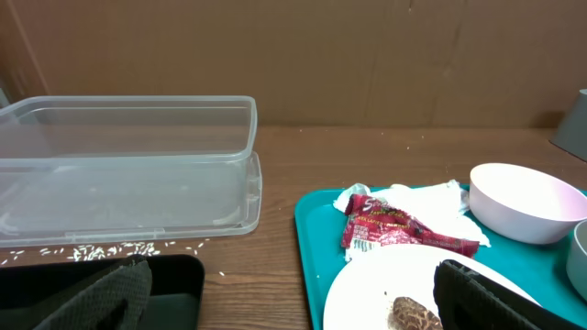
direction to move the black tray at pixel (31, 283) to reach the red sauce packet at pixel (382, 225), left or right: right
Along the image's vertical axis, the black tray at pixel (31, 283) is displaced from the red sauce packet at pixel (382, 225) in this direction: down.
